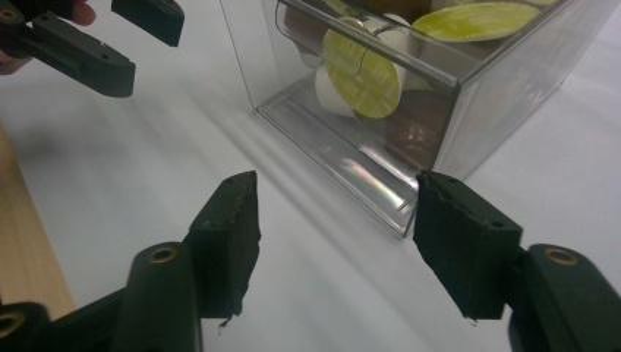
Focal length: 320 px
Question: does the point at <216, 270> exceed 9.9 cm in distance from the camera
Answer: No

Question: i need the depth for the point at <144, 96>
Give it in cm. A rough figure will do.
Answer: 28

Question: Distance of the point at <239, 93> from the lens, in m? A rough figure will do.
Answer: 0.27

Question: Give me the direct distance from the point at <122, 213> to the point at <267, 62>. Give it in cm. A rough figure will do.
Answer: 14

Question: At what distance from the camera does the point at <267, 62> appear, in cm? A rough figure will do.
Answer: 23

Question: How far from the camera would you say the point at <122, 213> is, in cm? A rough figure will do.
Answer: 21

